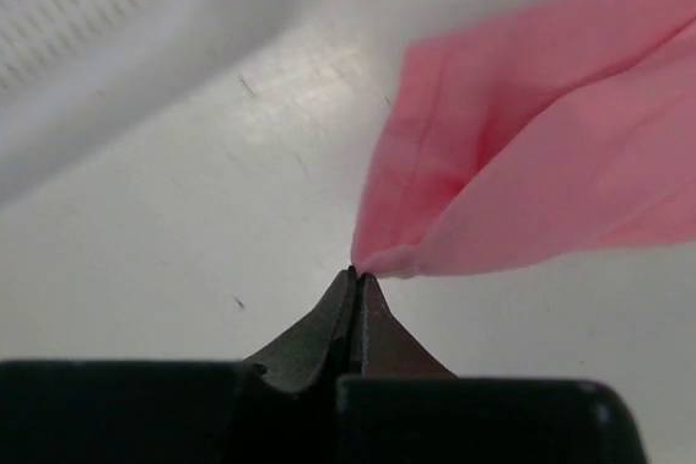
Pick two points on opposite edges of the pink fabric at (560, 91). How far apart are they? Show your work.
True size ≈ 14.6 cm
Edge pixels: (547, 2), (585, 249)
Size in the image = √((585 − 547)² + (249 − 2)²) = 250 px
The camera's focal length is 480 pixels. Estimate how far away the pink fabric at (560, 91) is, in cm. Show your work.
Depth = focal length × true size / size in the image = 480 × 14.6 / 250 = 28.0 cm
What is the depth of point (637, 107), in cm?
26.6
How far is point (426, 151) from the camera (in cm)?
28.6
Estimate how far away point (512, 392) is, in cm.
3.3
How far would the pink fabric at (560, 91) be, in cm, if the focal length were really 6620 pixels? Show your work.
Depth = focal length × true size / size in the image = 6620 × 14.6 / 250 = 386.6 cm
